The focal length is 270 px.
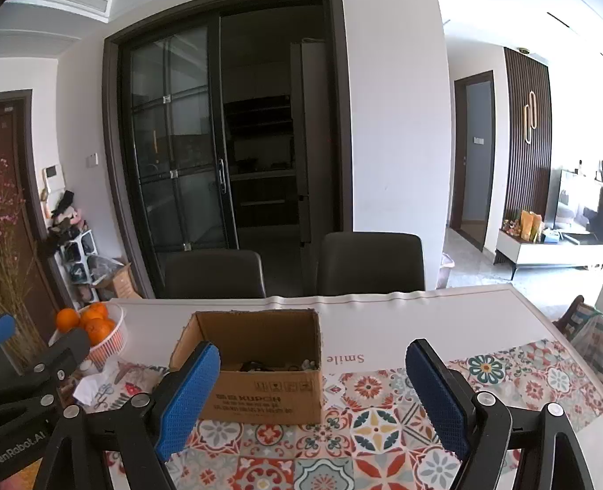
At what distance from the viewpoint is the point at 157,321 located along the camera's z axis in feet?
2.321

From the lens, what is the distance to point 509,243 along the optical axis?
82.33 inches

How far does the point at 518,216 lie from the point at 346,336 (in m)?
2.701

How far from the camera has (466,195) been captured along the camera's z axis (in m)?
3.361

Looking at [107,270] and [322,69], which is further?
[107,270]

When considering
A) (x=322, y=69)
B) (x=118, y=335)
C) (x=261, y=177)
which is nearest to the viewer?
(x=118, y=335)

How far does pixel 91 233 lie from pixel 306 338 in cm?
199.7

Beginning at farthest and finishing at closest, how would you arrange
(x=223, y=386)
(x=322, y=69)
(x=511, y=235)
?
1. (x=511, y=235)
2. (x=322, y=69)
3. (x=223, y=386)

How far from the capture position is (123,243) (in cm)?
167.4

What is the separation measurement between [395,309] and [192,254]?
0.662 meters

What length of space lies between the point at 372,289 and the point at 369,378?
470 millimetres

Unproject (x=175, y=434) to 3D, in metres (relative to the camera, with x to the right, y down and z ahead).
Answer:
(-0.044, 0.063, 0.068)

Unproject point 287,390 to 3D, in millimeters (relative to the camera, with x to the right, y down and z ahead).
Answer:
(-21, 208, 353)

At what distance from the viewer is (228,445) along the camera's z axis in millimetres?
358

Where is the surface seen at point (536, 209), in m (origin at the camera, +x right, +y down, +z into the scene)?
(2.547, -0.464, 2.141)

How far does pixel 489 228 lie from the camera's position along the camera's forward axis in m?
2.515

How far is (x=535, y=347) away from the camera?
0.461 m

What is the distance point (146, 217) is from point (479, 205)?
3876mm

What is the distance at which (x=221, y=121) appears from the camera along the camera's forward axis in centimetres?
146.2

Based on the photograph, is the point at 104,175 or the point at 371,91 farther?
the point at 104,175

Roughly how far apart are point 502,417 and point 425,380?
38mm

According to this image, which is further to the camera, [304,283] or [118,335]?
[304,283]

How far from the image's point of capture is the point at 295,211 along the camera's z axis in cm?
347.6
